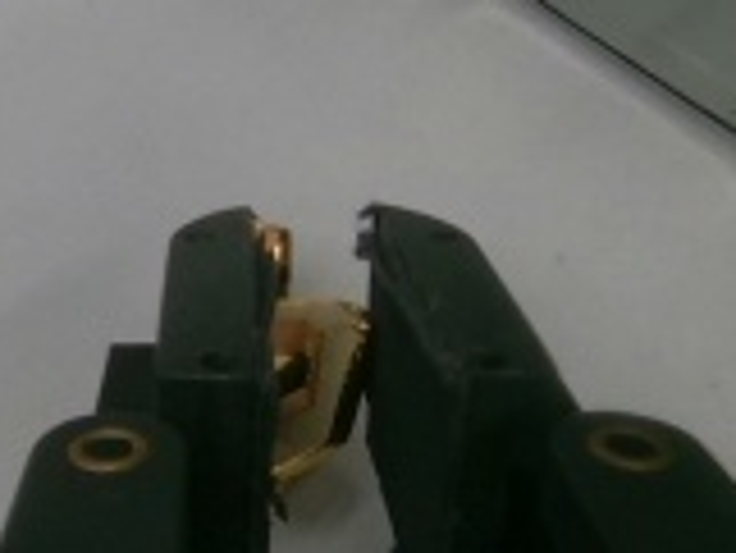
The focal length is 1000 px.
1. Work out how far point [660, 84] is from point [564, 217].
A. 4.1 in
B. 1.6 in
C. 1.0 in
D. 2.6 in
C. 1.0 in
2. Looking at this photo, what's the depth of point [340, 445]?
A. 4.1 in
B. 8.1 in
A. 4.1 in
3. Estimate how far from the lens point [390, 313] is.
A. 3.6 in
B. 7.6 in
C. 0.8 in
D. 1.7 in
A. 3.6 in
4. So how far away from us is point [660, 84] in this picture?
A. 5.8 in
B. 10.7 in
A. 5.8 in
5. How far away from the viewer does point [226, 143] sit?
A. 5.5 in
B. 10.9 in
A. 5.5 in
